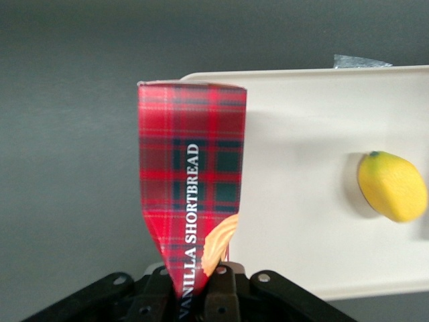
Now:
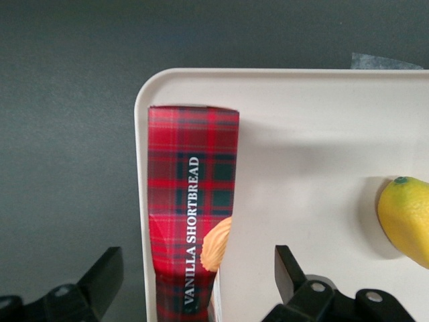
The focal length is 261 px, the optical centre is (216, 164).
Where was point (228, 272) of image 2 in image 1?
[241, 232]
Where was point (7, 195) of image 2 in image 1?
[70, 176]
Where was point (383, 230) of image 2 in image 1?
[363, 195]
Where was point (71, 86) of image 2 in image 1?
[116, 90]
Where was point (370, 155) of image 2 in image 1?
[351, 136]
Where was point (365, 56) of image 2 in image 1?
[345, 56]
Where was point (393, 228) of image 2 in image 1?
[370, 192]
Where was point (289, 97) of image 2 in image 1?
[285, 92]
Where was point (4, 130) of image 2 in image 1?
[67, 126]
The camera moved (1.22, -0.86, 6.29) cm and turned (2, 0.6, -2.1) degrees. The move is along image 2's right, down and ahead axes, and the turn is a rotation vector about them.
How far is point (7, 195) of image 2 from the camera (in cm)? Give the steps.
Same point in image 1: (70, 176)
Lens distortion: small
With the camera's turn undone = (70, 176) rotated by (-2, -0.6, 2.1) degrees = (66, 180)
Parallax in x = 66 − 7 = 59 px
Pixels from centre = 66 − 216 = -150 px
Depth = (focal length × move right − pixels from centre × move ahead) / parallax = (261 × 1.22 − (-150) × 6.29) / 59 = (318.42 − (-943.5)) / 59 = 1261.92 / 59 = 21.4 cm
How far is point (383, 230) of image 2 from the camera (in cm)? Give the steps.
Same point in image 1: (363, 195)
Lens distortion: small
With the camera's turn undone = (363, 195) rotated by (-2, -0.6, 2.1) degrees = (359, 209)
Parallax in x = 359 − 383 = -24 px
Pixels from centre = 359 − 216 = 143 px
Depth = (focal length × move right − pixels from centre × move ahead) / parallax = (261 × 1.22 − 143 × 6.29) / (-24) = (318.42 − 899.47) / (-24) = -581.05 / (-24) = 24.2 cm
